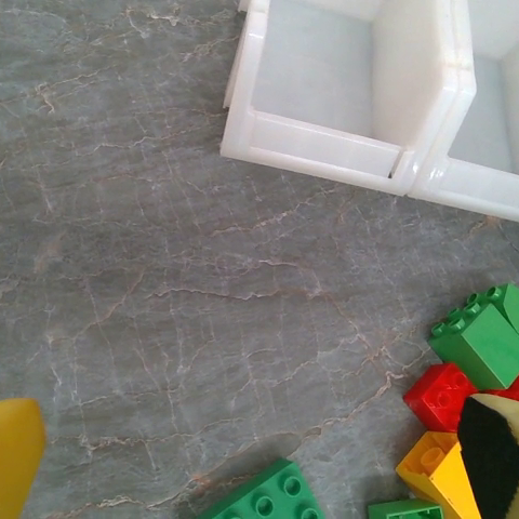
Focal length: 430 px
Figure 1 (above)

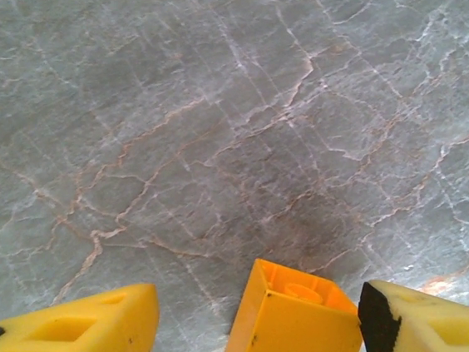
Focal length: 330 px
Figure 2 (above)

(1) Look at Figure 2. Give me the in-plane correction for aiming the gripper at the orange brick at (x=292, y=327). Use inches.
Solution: Right 0.4in, down 0.2in.
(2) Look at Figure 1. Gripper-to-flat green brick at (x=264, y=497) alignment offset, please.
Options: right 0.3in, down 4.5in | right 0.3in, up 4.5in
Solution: right 0.3in, down 4.5in
